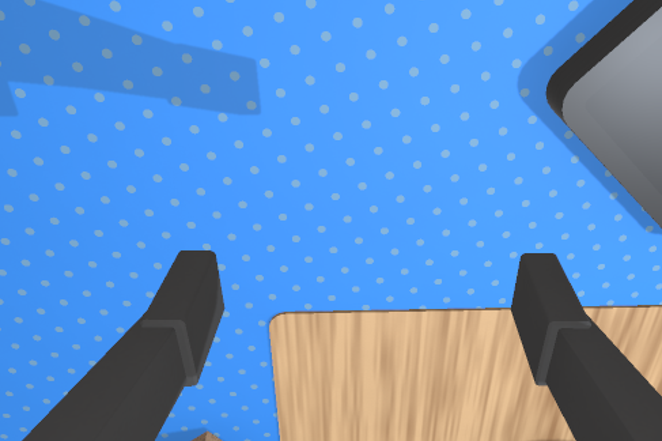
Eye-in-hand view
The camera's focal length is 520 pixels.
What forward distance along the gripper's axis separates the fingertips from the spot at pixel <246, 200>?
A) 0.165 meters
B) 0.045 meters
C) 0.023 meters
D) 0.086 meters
D) 0.086 meters
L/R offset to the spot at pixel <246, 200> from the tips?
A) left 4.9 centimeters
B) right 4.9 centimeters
A) left 4.9 centimeters
